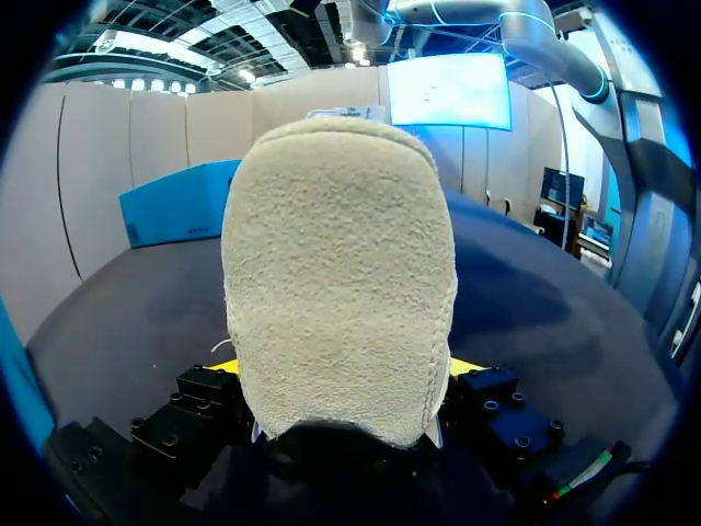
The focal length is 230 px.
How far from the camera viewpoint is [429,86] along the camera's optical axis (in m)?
1.349

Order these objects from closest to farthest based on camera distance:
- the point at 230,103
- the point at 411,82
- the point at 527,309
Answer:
the point at 527,309 < the point at 411,82 < the point at 230,103

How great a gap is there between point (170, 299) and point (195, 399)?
207mm

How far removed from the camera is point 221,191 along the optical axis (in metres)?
0.385

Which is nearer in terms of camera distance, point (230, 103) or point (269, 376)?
point (269, 376)

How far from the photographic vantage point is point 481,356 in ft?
0.427

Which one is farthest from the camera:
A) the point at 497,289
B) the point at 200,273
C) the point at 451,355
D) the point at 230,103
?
the point at 230,103

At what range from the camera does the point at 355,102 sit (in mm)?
1874

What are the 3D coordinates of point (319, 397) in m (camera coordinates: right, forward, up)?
(-0.007, 0.050, -0.031)

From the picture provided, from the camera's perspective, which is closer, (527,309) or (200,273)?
(527,309)

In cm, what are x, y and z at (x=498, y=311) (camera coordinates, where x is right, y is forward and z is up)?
(13.1, 17.0, -3.8)

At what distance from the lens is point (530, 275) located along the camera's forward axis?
0.221 metres

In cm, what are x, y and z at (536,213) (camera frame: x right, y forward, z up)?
(201.9, 183.6, 59.8)

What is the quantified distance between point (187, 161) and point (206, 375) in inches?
105.70

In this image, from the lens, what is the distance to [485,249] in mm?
291

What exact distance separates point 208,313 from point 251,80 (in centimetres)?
330.6

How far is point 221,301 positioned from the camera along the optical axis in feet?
0.657

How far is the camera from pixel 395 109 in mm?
1660

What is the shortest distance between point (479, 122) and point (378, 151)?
6.175 ft

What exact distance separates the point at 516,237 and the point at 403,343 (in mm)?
418

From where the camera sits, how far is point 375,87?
5.717 feet

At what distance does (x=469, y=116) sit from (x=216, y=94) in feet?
8.351

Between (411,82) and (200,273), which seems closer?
(200,273)
